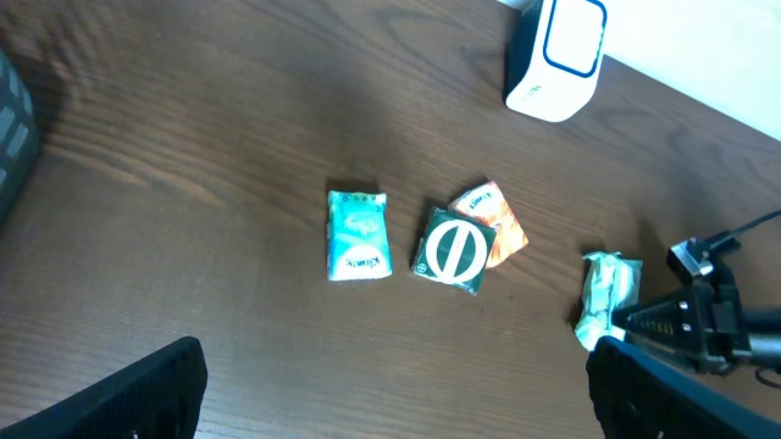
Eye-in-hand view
Distance from the fingertips to the teal packet seen at (359, 249): 236 millimetres.
Along the gripper's pointing direction, the round logo seen at (465, 227) lies ahead of the fingertips by 250 millimetres.
To grasp the round logo seen at (465, 227), the jaws have to slide right.
